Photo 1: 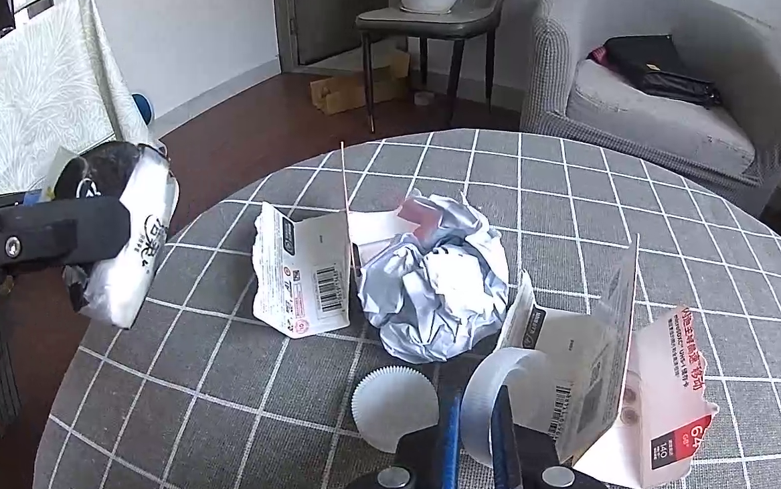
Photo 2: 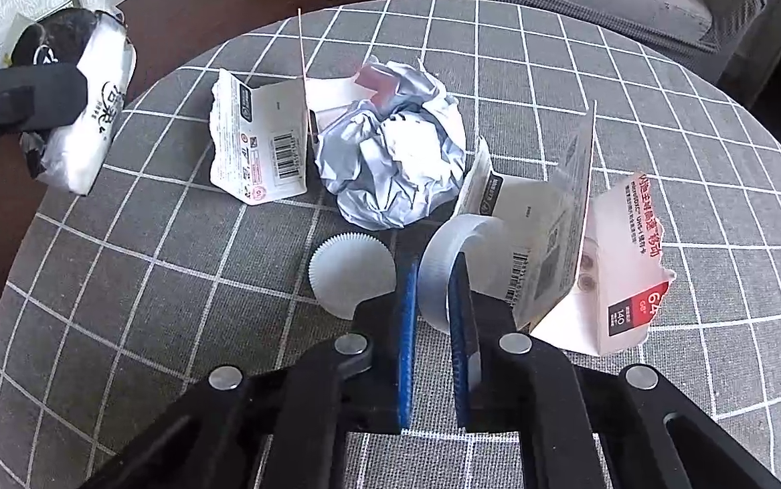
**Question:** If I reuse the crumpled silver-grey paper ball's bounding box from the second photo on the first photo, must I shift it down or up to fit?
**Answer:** Down

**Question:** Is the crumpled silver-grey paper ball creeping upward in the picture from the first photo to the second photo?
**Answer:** Yes

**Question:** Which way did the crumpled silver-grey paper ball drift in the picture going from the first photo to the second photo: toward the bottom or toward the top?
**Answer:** Toward the top

